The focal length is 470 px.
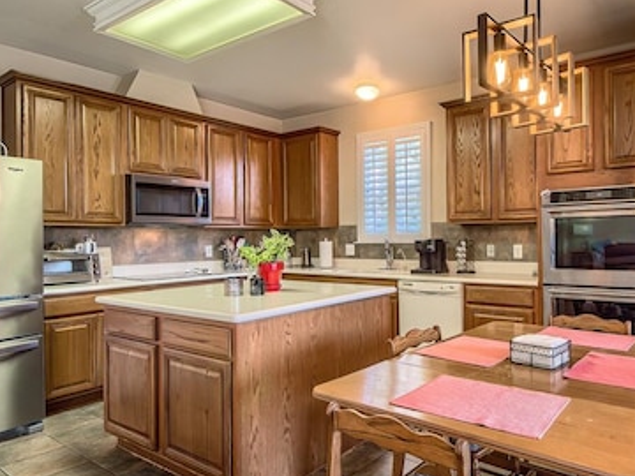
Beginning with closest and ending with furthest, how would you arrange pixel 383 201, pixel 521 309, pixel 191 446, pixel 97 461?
pixel 191 446, pixel 97 461, pixel 521 309, pixel 383 201

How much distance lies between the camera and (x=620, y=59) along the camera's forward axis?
118 inches

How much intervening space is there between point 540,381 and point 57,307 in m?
3.40

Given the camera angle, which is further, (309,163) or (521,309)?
(309,163)

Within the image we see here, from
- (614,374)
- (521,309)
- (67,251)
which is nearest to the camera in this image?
(614,374)

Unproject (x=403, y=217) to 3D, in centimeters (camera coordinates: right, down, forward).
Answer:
(93, -22, 493)

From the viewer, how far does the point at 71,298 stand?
3.79 meters

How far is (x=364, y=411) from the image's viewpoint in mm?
1473

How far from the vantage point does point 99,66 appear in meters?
4.41

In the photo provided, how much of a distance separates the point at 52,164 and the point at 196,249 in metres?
1.74

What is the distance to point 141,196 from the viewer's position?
4.42 meters

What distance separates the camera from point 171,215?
4628 millimetres

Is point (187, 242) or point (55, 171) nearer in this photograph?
point (55, 171)

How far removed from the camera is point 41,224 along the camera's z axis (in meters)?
3.50

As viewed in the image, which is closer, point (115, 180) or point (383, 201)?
point (115, 180)

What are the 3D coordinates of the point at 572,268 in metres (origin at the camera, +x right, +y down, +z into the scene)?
(1.85, 0.22, 3.19)

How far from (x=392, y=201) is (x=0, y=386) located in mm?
3537

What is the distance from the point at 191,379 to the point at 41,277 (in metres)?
1.66

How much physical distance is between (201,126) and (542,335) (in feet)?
12.9

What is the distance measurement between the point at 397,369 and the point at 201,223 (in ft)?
11.3

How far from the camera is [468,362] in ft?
5.93

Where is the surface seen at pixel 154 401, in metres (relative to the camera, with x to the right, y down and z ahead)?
(-0.85, 0.87, 2.68)

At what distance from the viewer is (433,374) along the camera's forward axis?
1.68 meters
